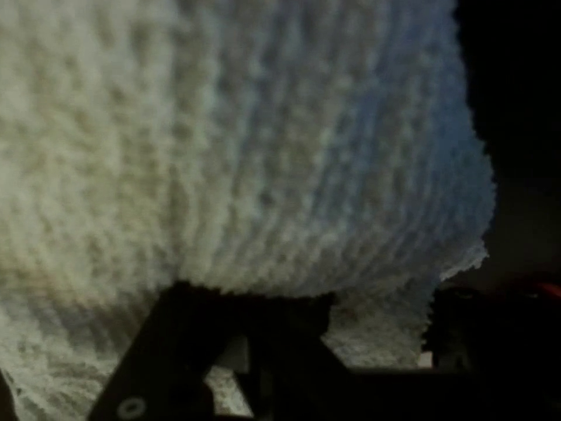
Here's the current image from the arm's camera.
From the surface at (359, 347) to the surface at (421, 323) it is 0.021 m.
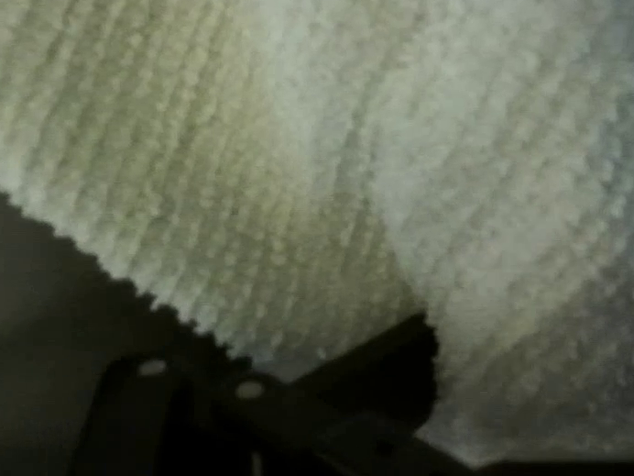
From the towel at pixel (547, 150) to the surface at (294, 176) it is 0.048 m.
